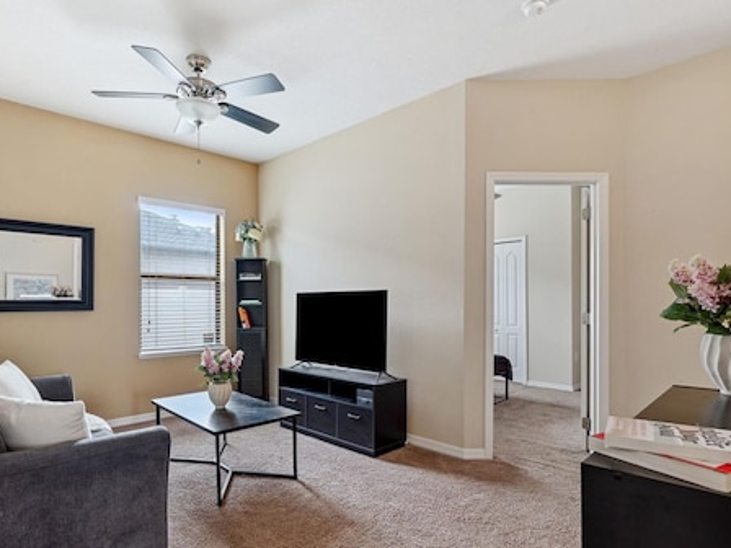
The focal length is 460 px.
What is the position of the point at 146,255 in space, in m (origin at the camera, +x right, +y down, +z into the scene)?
(-2.20, -0.18, 4.56)

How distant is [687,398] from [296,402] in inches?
123

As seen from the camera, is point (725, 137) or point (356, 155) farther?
point (356, 155)

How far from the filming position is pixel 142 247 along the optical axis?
4534 mm

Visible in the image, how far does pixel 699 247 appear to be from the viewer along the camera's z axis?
125 inches

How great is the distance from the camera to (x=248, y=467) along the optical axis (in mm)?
3196

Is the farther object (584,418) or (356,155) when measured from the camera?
(356,155)

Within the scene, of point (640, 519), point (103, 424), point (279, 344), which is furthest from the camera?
point (279, 344)

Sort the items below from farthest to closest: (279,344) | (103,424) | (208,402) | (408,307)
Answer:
(279,344), (408,307), (208,402), (103,424)

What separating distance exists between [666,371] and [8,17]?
15.2ft

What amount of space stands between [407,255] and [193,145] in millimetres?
2667

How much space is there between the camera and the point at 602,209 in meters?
3.47

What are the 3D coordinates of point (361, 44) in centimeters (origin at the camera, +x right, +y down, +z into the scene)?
(-3, -145, 303)

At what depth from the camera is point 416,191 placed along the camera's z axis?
12.7ft

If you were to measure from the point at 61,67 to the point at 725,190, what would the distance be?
14.8 feet

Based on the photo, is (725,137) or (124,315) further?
(124,315)

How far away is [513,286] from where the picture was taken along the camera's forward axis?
690 cm

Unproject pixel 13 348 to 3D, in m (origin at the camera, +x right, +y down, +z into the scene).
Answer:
(-2.87, 0.61, 3.63)

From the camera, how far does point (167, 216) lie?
475cm

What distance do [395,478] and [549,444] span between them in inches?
60.3

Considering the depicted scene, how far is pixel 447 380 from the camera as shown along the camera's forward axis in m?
3.59

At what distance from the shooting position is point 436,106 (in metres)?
3.75

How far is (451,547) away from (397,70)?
3.02 meters
